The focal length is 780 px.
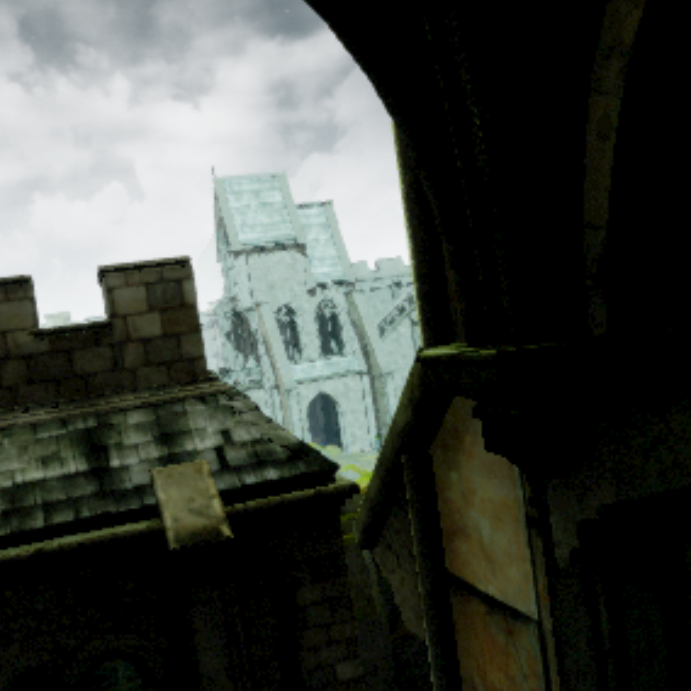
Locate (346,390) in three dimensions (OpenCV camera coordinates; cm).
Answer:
(-6, 347, 5688)

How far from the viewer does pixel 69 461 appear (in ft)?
34.5

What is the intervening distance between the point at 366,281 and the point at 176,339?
50.1 m

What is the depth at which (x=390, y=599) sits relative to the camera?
66.1 ft

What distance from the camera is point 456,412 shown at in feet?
8.15

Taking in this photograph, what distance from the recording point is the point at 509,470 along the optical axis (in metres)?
2.24

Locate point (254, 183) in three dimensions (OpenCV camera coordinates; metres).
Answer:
(-6.81, -11.58, 57.17)

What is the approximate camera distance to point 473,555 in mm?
2505

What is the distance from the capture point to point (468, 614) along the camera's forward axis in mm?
2591

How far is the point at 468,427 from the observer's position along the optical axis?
2422mm

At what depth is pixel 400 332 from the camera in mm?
60015

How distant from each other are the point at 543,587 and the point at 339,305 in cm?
5541

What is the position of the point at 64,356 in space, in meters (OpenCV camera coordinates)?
(-4.15, 0.19, 11.14)

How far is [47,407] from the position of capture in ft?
36.1
